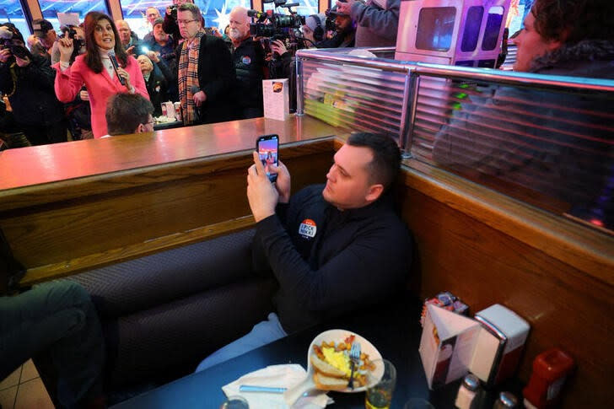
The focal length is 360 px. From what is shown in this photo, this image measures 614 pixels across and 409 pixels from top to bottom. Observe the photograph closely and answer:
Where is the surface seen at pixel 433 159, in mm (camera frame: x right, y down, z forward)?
(489, -173, 1384)

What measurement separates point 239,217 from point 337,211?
0.51m

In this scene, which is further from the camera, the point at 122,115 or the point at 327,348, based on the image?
the point at 122,115

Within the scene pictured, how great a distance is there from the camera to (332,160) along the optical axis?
5.97 ft

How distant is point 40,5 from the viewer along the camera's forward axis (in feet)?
23.3

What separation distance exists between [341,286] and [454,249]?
0.43 metres

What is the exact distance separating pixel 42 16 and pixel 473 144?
30.0 ft

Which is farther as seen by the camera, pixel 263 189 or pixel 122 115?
pixel 122 115

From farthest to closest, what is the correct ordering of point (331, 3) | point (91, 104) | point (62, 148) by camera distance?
point (331, 3) > point (91, 104) > point (62, 148)

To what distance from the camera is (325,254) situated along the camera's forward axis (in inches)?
54.8

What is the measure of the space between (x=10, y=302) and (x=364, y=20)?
270 cm

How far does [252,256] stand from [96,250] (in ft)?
2.08

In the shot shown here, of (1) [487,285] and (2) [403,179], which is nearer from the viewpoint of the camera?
(1) [487,285]

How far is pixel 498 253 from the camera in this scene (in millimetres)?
1089

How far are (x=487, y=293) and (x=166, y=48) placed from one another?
215 inches

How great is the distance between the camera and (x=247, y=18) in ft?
11.1

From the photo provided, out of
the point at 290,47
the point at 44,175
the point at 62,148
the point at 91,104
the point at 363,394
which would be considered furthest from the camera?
the point at 290,47

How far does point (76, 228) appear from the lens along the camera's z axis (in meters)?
1.36

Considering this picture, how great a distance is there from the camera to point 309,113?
7.05 feet

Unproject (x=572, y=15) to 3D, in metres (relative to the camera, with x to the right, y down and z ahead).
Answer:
(0.82, -0.59, 1.10)

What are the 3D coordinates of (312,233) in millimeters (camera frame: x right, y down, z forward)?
(23, 120, 1489)

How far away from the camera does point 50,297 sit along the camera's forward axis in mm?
1271

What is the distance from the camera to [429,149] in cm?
139
